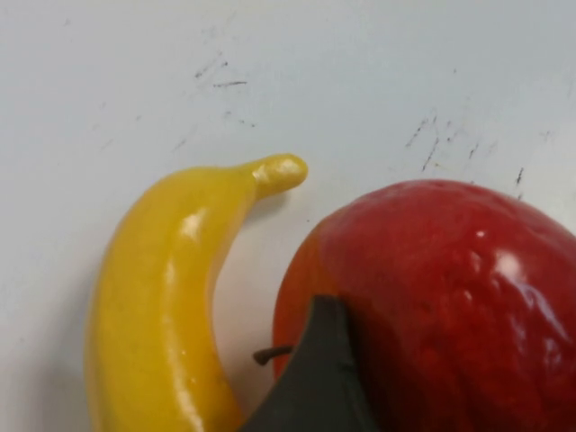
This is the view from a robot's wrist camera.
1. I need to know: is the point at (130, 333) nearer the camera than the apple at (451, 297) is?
No.
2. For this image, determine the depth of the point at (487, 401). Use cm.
8.8cm.
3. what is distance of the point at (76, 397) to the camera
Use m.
0.168m.
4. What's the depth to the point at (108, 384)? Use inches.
4.9in.
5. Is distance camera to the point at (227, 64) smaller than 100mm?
No.
